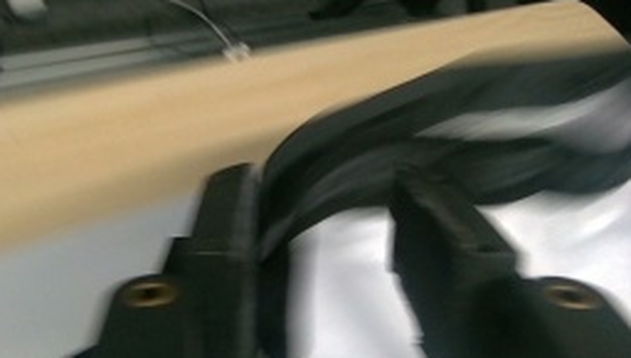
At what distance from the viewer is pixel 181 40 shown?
1.265 m

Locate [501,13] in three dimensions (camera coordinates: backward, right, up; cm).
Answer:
(-49.8, 16.9, 15.1)

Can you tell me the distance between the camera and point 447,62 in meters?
0.429

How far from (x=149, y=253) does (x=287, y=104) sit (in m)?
0.147

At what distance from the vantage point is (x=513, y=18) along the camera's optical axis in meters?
0.500

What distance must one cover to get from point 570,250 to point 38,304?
28.8cm

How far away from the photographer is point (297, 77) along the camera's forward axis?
36.4 centimetres

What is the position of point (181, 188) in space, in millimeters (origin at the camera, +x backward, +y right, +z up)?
(-283, -72, -5)

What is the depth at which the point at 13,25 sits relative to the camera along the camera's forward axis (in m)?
1.136

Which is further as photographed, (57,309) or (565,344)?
(57,309)

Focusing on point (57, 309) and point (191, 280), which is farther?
point (57, 309)

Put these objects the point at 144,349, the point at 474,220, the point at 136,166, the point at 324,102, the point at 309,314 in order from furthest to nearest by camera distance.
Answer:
the point at 324,102, the point at 136,166, the point at 309,314, the point at 474,220, the point at 144,349

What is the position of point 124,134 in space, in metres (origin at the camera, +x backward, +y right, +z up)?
(-0.290, -0.106, 0.025)

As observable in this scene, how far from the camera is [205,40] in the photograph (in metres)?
1.295

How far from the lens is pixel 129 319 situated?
0.210 ft

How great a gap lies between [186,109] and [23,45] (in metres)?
1.008

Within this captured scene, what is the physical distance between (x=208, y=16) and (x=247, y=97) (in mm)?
1096

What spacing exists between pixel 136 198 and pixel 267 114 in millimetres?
103

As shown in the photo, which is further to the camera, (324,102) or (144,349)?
(324,102)

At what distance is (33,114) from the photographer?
0.915ft

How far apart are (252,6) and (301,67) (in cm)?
112.8

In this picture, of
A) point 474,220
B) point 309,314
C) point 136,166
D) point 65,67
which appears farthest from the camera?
point 65,67

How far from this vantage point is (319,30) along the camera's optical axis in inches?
56.86
